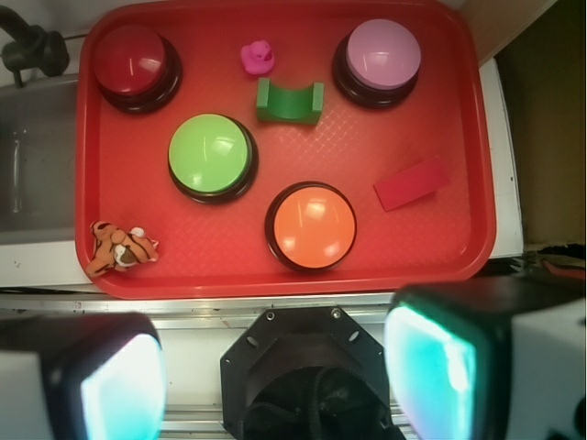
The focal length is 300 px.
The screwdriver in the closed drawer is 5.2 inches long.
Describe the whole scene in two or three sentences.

A red tray seen from above holds four round buttons in red, green, orange and pink, along with a pink duck, a green arch block, a red block and a small toy tiger. Part of a grey sink and a dark tap are visible on the left. Dark gripper parts with a pale blue-green glow are at the bottom of the view.

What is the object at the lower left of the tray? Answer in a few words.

A small toy tiger.

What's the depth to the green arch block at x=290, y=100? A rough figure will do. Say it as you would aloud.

twenty-eight centimetres

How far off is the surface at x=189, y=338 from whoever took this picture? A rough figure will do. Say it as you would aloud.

twenty-eight centimetres

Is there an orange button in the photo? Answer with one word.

Yes

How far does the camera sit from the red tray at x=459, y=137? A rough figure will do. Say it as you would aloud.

thirty centimetres

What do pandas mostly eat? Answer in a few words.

Mostly bamboo.

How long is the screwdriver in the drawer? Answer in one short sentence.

The screwdriver is 5.2 inches long.

